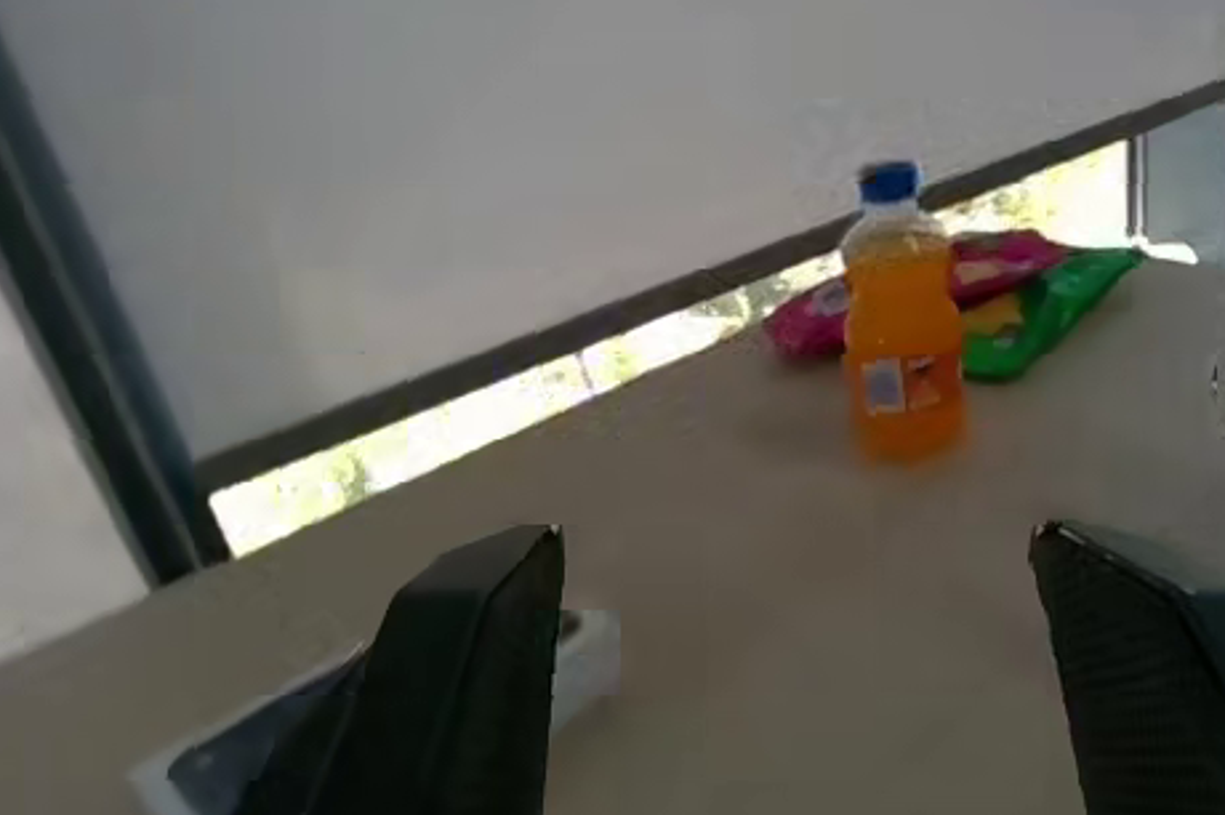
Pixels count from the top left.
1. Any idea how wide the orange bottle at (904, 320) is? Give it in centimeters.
5.8 centimeters.
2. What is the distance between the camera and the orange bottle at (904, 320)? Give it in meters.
0.559 meters.
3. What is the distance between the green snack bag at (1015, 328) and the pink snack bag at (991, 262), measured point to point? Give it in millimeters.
88 millimeters.
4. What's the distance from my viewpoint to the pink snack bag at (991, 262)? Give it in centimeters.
75.9 centimeters.
